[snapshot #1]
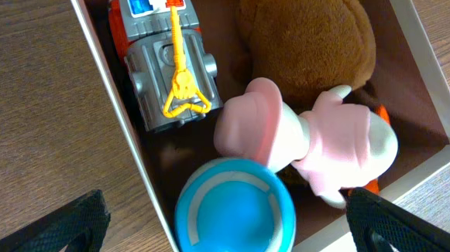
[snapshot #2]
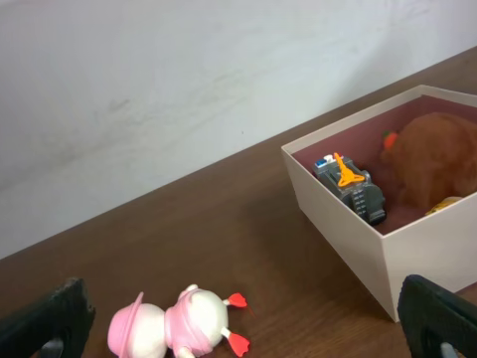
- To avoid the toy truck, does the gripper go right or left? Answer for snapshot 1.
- Right.
